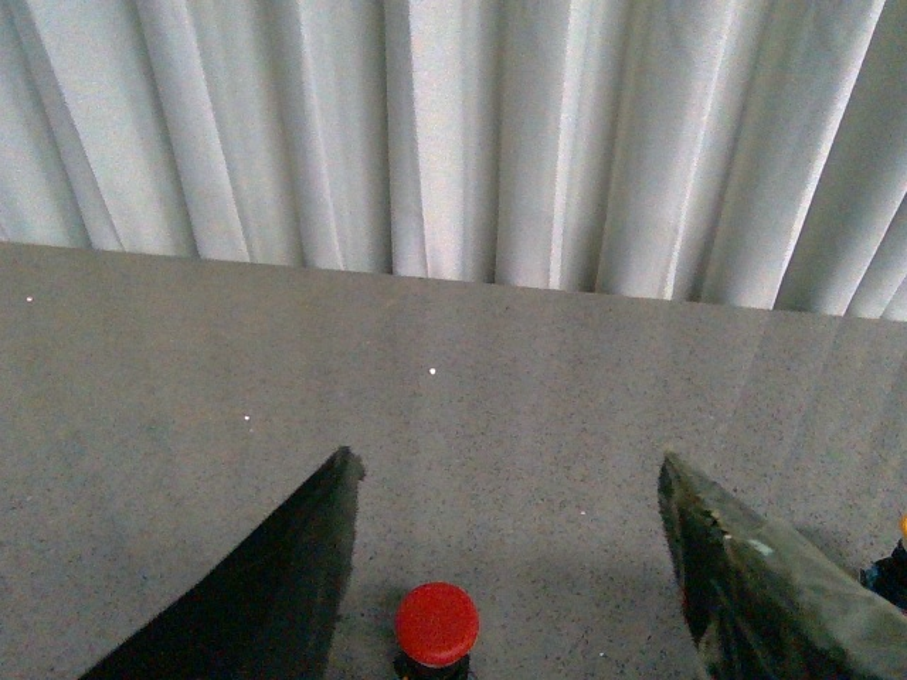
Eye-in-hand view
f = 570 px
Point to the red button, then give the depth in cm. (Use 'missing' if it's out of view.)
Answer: 435,625, 25 centimetres
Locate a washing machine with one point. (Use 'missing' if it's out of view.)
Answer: missing
